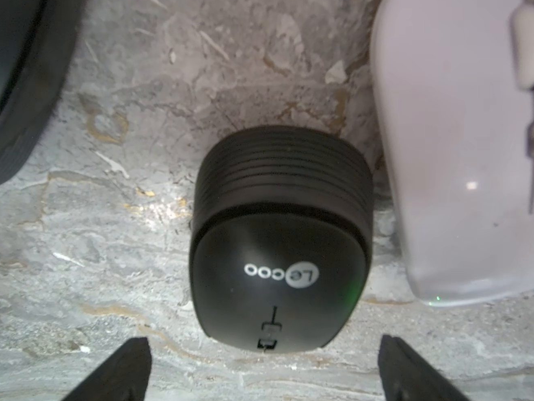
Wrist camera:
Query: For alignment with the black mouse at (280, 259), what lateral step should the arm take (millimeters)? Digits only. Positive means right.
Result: 3
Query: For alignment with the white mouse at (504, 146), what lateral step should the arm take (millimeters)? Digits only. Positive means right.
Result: 54
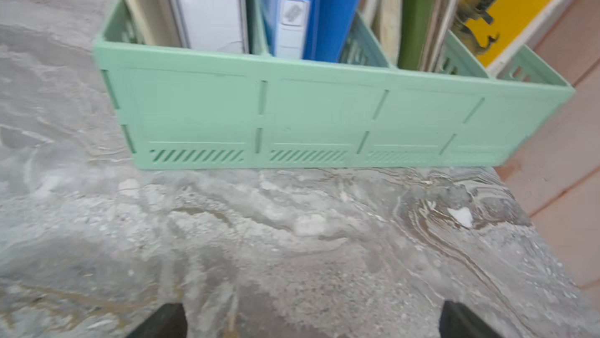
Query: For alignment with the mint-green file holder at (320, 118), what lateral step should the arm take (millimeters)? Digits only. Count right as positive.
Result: 2
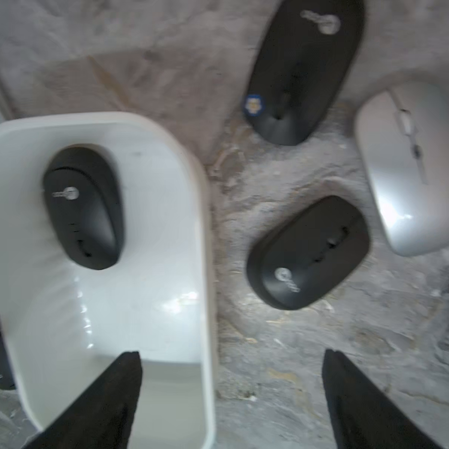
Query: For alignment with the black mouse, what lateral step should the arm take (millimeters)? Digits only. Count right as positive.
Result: -119
